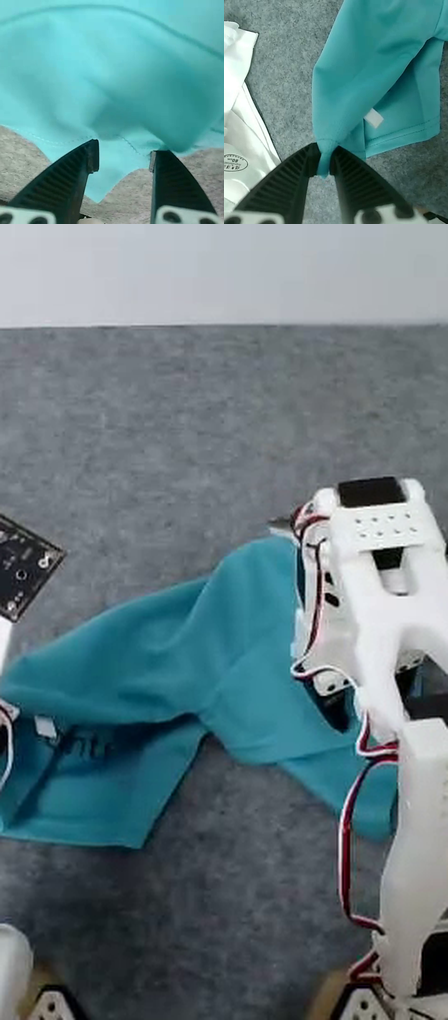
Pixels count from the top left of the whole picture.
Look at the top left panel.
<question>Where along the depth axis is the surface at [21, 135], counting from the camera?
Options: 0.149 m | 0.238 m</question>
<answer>0.149 m</answer>
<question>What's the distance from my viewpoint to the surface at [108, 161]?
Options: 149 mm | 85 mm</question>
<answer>149 mm</answer>
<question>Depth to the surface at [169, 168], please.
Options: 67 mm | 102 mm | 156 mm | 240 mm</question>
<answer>102 mm</answer>
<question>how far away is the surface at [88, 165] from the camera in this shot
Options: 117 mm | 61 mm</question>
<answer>117 mm</answer>
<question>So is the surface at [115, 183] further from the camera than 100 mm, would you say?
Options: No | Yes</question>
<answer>Yes</answer>
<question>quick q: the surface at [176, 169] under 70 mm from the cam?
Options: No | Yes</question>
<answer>No</answer>
